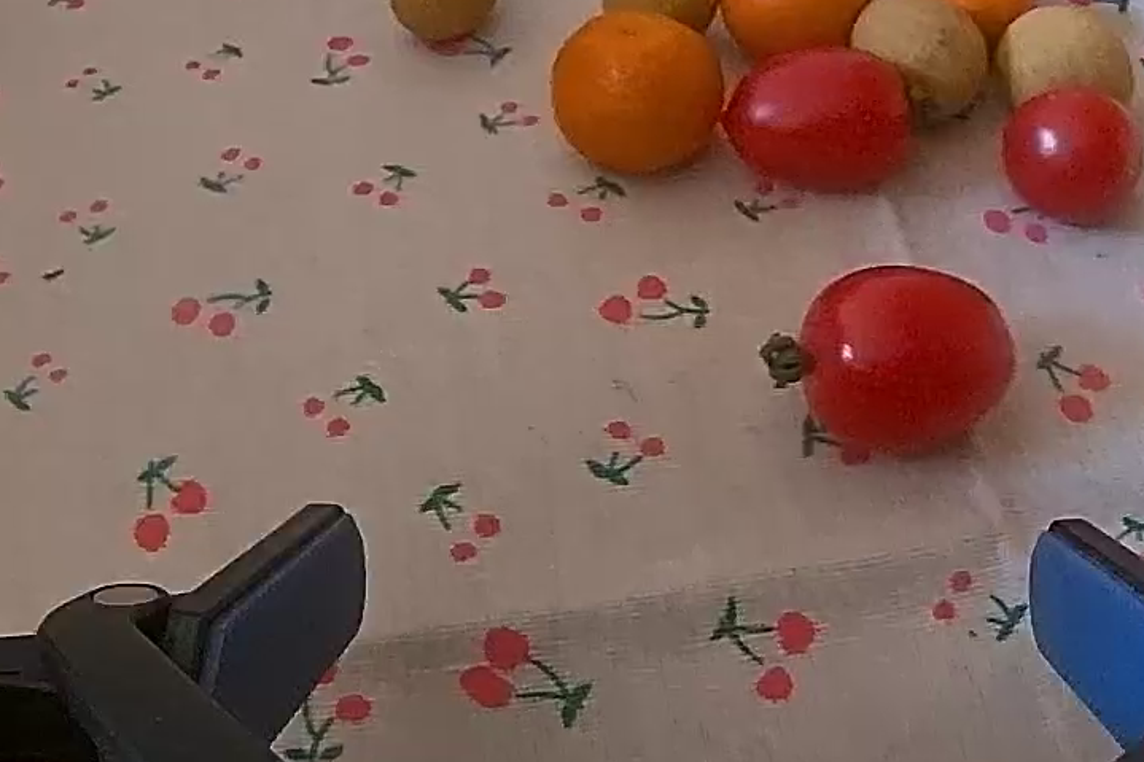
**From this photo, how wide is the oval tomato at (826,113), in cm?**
3.8 cm wide.

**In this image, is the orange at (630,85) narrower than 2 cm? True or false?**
false

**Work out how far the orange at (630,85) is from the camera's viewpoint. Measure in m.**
About 0.231 m.

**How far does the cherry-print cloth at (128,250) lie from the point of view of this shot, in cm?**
It's about 22.2 cm away.

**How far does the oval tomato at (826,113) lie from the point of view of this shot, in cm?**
23.3 cm from the camera.

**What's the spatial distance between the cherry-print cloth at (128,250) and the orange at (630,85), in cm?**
Around 10.8 cm, point to point.

